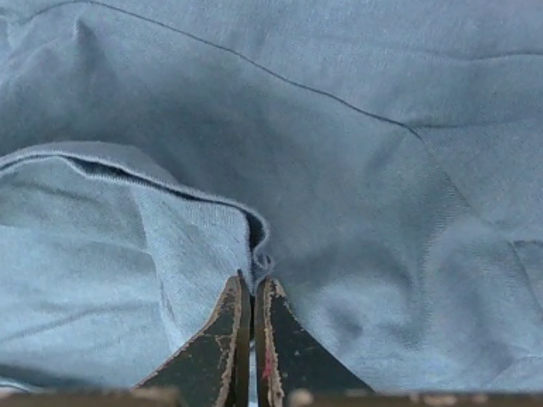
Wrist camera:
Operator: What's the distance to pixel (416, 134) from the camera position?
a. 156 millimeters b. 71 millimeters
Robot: a
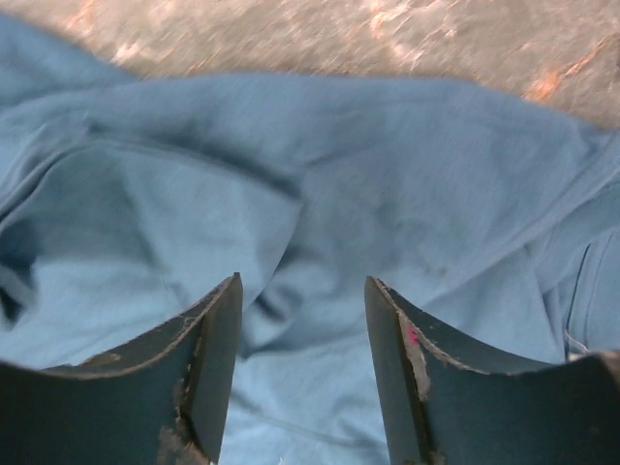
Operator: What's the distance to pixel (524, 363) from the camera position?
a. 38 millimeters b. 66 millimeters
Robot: b
